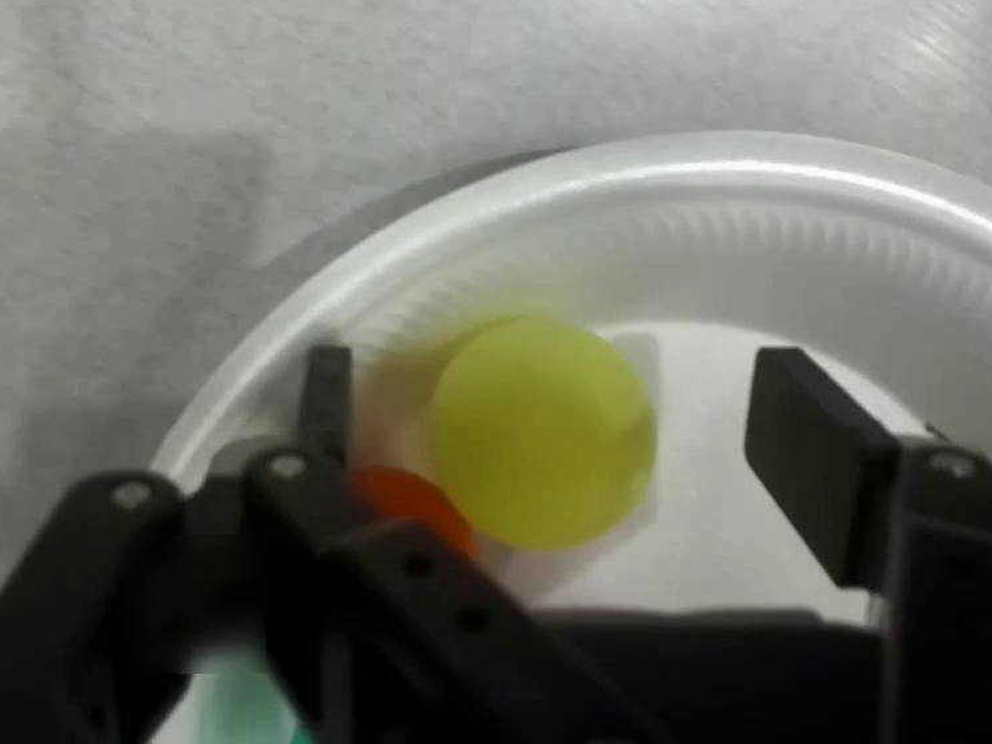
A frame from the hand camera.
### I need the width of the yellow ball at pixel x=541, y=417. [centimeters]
Approx. 3.9 cm

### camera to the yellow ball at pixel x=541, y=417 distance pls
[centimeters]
Approx. 16.5 cm

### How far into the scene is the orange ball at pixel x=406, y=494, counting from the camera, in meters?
Approx. 0.171 m

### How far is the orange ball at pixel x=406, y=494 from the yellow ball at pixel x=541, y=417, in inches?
Approx. 1.1 in

